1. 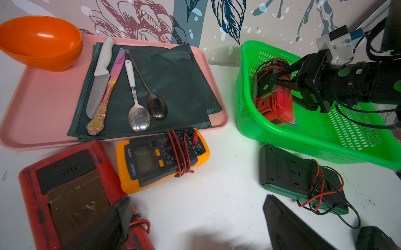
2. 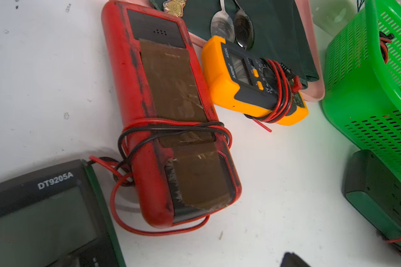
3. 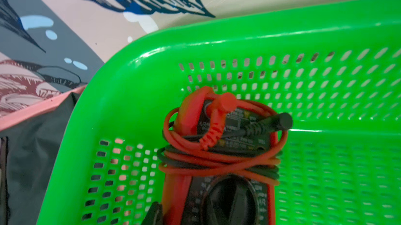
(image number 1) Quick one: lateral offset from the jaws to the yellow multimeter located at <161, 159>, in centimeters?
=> 5.4 cm left or so.
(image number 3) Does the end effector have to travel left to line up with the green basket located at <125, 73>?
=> Yes.
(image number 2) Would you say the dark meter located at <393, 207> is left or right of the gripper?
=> Looks like right.
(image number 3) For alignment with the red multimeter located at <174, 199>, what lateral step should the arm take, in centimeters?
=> Roughly 0.5 cm left for the red multimeter located at <174, 199>.
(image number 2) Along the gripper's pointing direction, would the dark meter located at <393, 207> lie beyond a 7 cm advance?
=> Yes.
